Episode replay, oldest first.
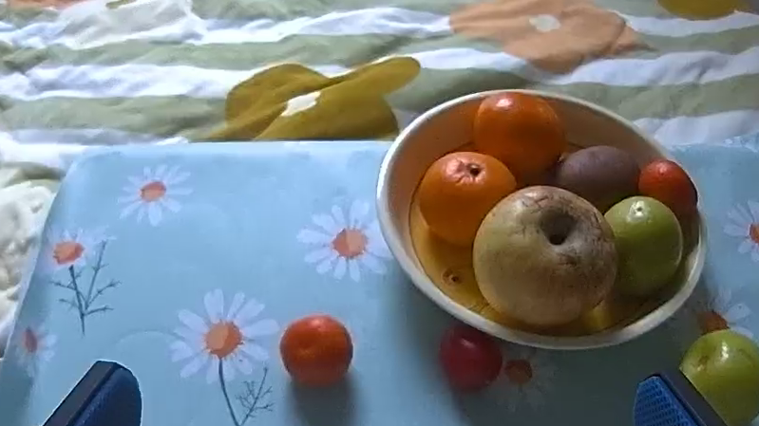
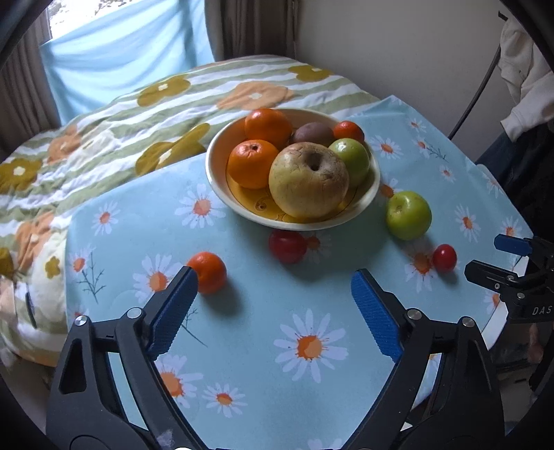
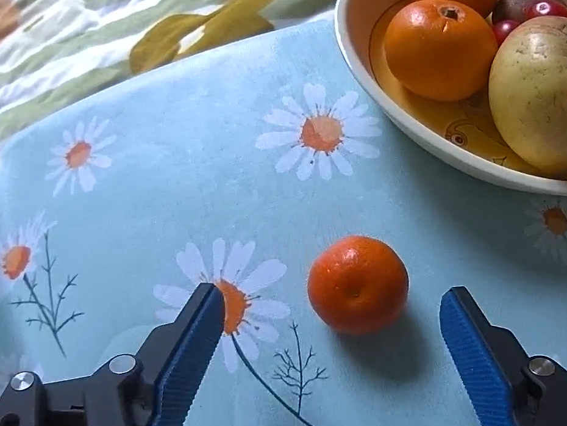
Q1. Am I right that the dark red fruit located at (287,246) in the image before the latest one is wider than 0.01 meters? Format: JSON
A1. {"result": true}

